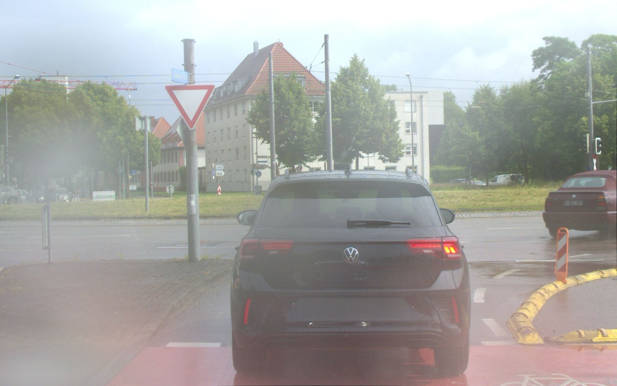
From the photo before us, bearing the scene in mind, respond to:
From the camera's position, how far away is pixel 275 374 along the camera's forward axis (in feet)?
25.1

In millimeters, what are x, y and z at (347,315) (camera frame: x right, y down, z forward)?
(276, 849, 7472)

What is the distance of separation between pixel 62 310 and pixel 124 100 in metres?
6.83

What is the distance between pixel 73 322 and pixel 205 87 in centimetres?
769

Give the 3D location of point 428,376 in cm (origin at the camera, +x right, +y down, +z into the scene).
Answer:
(83, 127, 752)

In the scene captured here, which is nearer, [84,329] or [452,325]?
[452,325]

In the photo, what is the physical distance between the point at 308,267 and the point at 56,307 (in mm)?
5191

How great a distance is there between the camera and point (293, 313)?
25.0 feet

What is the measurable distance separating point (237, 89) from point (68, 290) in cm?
545

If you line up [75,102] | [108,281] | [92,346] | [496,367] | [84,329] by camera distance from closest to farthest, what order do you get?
[496,367]
[92,346]
[84,329]
[108,281]
[75,102]

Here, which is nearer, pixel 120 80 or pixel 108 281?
pixel 108 281

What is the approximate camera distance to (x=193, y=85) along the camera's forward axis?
18031mm

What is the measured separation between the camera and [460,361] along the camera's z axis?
756cm

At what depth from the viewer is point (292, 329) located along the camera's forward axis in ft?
24.9

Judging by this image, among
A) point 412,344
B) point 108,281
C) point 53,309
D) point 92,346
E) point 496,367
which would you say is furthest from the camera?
point 108,281

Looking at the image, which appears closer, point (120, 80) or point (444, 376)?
point (444, 376)

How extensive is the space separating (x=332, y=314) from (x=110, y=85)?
11.2m

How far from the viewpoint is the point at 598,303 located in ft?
46.4

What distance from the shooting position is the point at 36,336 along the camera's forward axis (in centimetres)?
1025

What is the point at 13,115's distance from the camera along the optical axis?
782cm

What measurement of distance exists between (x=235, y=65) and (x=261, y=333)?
10.9 m

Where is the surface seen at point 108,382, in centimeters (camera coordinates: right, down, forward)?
(-143, 139, 795)

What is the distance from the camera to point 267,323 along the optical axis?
761 centimetres
